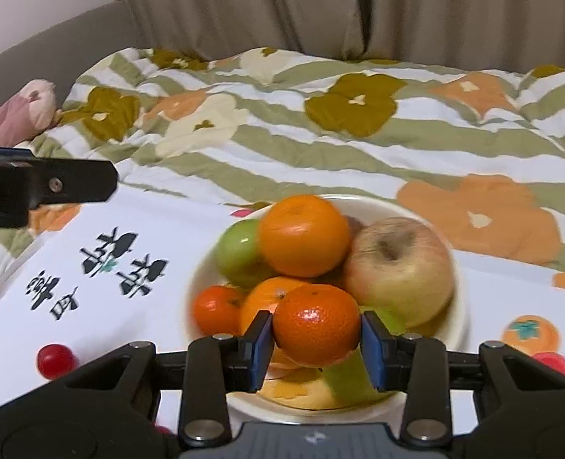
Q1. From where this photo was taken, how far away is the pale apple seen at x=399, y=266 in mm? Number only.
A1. 214

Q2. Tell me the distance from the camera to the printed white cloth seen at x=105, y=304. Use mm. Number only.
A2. 320

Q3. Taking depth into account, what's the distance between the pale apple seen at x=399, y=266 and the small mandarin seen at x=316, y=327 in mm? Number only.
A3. 105

